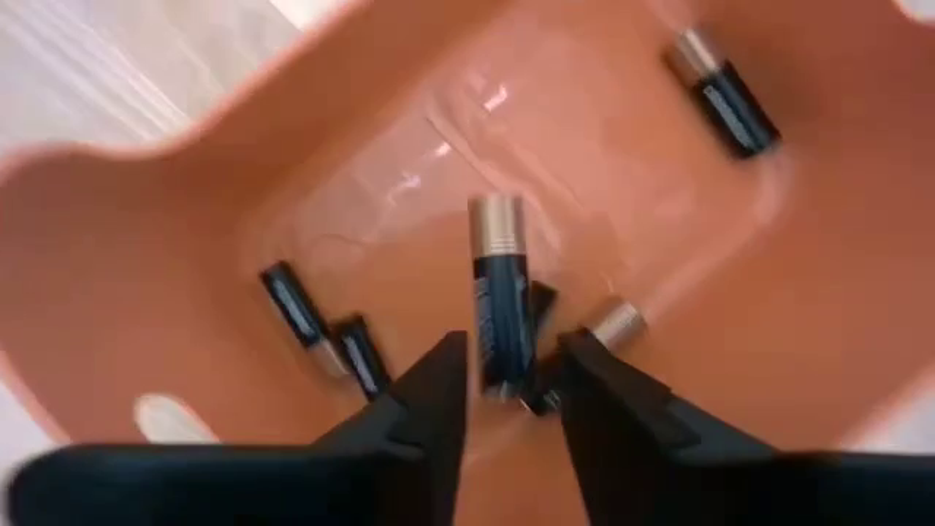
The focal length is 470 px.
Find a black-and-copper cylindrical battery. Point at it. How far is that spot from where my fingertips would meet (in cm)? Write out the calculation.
Where the fingertips would meet: at (517, 346), depth ≈ 10.9 cm
Black-and-copper cylindrical battery: at (706, 72), depth ≈ 15.2 cm
Ahead = object depth - fingertip depth = 15.2 - 10.9 = 4.3 cm
Right of the fingertips ≈ 6.6 cm
Down from the fingertips ≈ -8.1 cm
Straight-line distance = √(ahead² + right² + down²) = √(4.3² + 6.6² + (-8.1)²) = 11.3 cm
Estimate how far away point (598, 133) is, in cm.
16.1
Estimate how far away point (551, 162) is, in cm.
16.1
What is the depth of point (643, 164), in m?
0.161
